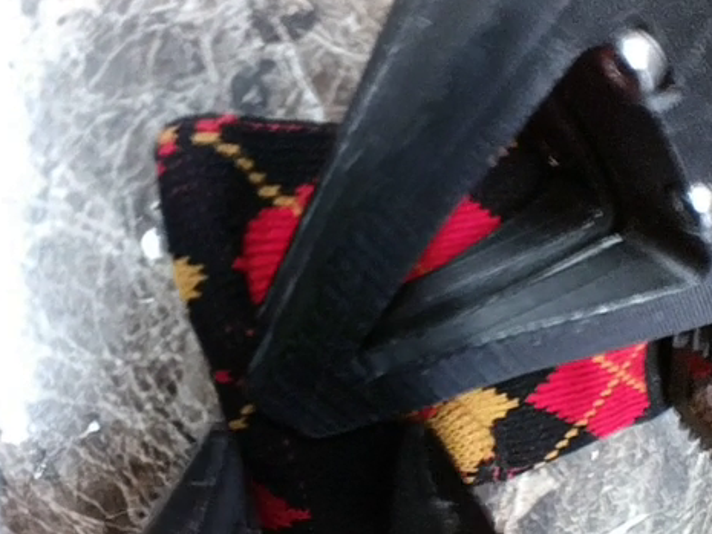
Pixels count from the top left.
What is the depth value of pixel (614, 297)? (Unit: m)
Approximately 0.066 metres
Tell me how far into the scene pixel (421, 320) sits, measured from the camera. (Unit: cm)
Approximately 7.4 centimetres
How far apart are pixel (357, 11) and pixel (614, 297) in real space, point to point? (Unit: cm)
Approximately 7.5 centimetres
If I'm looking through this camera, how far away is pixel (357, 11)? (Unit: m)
Approximately 0.101 metres
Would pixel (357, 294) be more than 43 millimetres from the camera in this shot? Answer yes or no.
Yes
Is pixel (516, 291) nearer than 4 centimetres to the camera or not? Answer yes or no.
No
